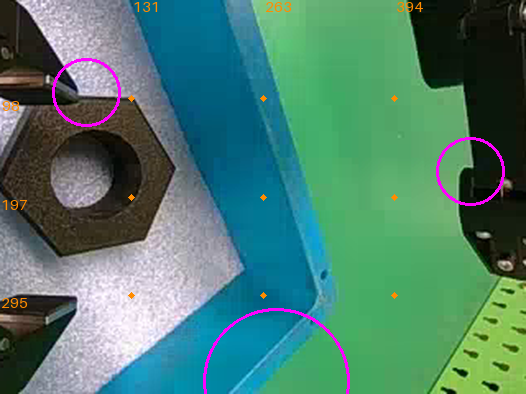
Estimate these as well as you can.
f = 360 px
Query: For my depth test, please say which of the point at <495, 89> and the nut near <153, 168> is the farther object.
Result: It's the nut near <153, 168>.
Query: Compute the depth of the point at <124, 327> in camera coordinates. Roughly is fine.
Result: 25 centimetres.
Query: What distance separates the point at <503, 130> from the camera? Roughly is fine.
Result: About 11 centimetres.
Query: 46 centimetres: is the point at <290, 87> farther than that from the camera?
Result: no
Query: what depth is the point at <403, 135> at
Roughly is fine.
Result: Somewhere near 51 centimetres.
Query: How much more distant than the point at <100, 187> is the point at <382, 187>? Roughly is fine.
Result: 26 centimetres behind.
